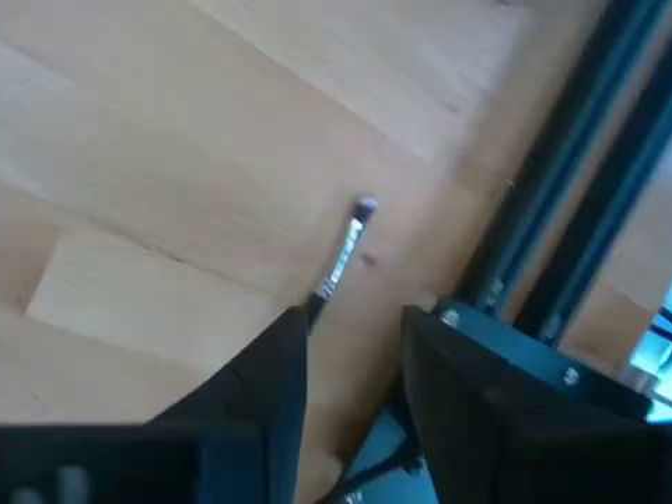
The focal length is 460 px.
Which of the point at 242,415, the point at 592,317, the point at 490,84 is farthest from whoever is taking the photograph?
the point at 592,317

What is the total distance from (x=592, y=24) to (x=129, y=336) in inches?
12.09

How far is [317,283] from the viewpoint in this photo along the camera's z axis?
9.59 inches

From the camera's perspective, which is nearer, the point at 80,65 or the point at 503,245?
the point at 80,65

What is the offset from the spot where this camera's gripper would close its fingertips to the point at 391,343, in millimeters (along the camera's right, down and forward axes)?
(26, 35, 162)

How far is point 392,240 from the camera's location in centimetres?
25.5

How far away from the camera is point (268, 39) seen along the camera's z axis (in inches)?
8.03

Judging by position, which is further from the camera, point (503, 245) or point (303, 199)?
point (503, 245)

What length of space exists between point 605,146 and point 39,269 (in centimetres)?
32.5

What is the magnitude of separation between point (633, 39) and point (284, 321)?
0.293m

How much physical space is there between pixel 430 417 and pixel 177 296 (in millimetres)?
156

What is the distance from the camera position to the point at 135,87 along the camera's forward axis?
0.188 metres

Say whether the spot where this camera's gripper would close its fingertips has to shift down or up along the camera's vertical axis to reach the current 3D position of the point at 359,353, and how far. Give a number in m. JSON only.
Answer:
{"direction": "down", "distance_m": 0.040}

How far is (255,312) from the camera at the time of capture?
0.767ft

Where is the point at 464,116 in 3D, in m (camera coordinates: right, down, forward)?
(0.070, -0.074, 0.253)

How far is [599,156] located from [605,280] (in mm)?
89

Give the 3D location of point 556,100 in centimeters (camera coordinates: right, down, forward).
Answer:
(13.0, -9.0, 27.5)

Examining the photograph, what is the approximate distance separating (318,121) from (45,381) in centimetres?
17.5

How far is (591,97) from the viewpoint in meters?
0.271

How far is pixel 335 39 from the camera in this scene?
8.50 inches

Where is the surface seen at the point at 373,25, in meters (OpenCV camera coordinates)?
(0.018, -0.109, 0.221)

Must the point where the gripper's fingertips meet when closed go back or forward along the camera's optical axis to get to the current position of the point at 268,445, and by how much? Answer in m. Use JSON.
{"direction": "back", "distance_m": 0.050}

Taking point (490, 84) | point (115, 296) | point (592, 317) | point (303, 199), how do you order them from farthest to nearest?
point (592, 317)
point (490, 84)
point (303, 199)
point (115, 296)

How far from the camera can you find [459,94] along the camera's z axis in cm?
24.9

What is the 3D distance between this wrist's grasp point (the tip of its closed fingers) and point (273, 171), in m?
0.130

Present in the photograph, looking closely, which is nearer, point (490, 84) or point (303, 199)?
point (303, 199)

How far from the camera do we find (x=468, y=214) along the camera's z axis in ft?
0.888
